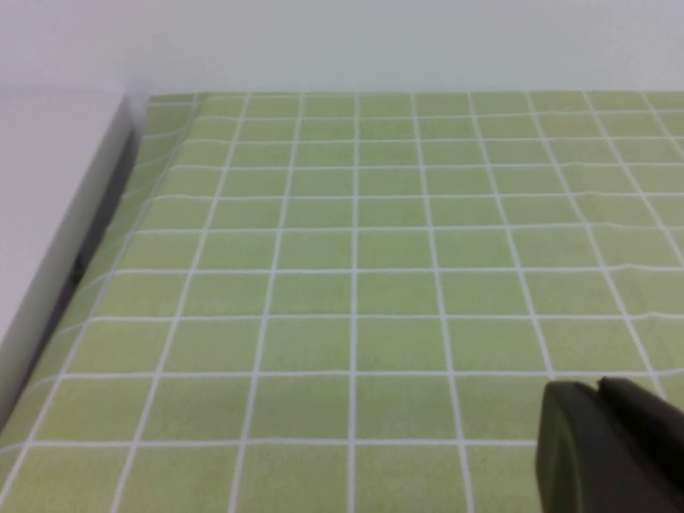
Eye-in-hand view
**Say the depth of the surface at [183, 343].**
Depth: 36.5 centimeters.

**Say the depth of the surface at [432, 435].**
Depth: 31.0 centimeters.

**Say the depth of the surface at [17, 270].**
Depth: 42.9 centimeters.

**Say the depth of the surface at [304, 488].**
Depth: 28.9 centimeters.

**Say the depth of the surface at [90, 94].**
Depth: 64.7 centimeters.

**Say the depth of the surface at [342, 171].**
Depth: 51.6 centimeters.

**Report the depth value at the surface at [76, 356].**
I'd estimate 35.9 centimeters.

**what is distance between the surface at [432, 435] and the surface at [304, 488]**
Around 6.6 centimeters.

